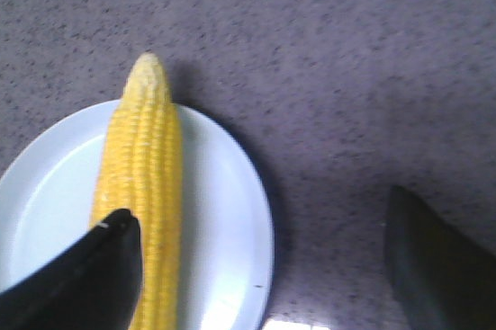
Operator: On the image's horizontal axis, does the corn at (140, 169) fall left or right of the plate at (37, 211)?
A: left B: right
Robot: B: right
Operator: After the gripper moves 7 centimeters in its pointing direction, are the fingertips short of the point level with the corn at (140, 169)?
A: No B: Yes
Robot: B: Yes
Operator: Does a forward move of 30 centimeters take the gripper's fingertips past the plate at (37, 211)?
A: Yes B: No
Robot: A: Yes
